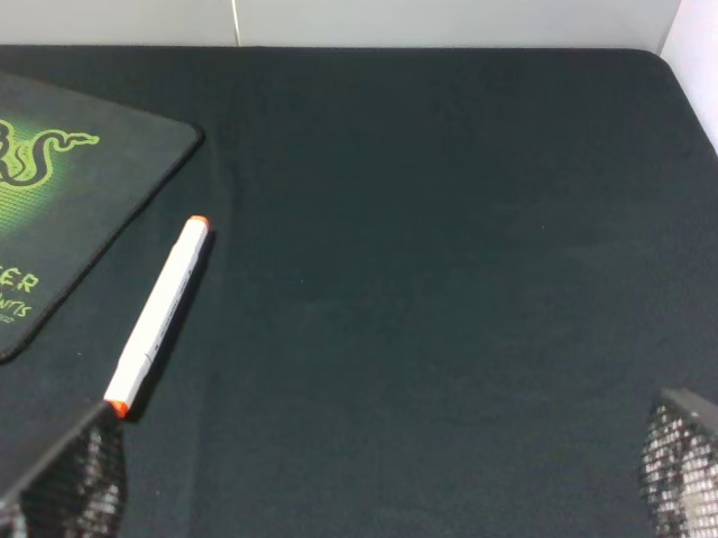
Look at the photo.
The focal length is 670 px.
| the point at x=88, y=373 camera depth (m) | 0.41 |
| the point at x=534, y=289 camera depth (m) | 0.45 |
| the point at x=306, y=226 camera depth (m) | 0.48 |
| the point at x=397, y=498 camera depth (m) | 0.36 |
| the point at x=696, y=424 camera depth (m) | 0.11 |
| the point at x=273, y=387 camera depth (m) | 0.40 |
